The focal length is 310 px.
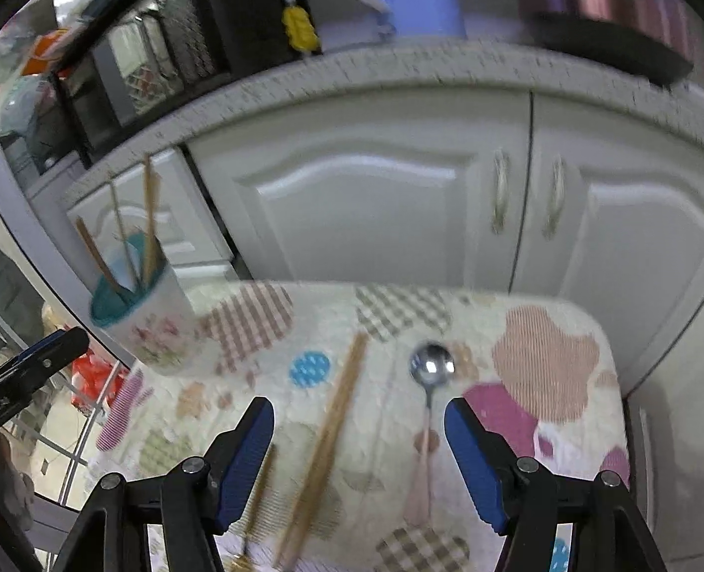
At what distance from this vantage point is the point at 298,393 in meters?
0.275

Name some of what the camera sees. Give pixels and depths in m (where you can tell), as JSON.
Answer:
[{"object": "pink handle", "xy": [420, 499], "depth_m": 0.185}, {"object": "patchwork cloth", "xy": [544, 349], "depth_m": 0.253}, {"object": "gold fork", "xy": [253, 508]}, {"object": "cup", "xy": [144, 314], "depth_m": 0.259}]

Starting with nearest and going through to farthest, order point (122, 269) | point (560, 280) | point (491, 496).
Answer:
1. point (491, 496)
2. point (122, 269)
3. point (560, 280)

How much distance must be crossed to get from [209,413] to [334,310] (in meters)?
0.179

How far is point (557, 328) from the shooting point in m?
0.266

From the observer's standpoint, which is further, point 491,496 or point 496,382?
point 496,382

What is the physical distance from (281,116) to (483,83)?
0.223 meters

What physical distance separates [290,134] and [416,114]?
0.149 meters

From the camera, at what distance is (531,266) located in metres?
0.387

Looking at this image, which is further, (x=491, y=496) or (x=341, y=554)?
(x=341, y=554)

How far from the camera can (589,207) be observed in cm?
29.5

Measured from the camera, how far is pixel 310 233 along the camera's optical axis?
44.5 centimetres

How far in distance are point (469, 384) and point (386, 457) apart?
0.316ft

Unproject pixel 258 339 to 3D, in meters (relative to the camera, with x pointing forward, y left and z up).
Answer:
(0.336, 0.107, -0.060)

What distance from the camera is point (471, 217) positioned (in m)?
0.365

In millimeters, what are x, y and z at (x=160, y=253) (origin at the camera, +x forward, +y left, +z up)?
(285, 205, 41)

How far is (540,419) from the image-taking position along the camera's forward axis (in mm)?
207

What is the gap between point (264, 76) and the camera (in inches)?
10.54
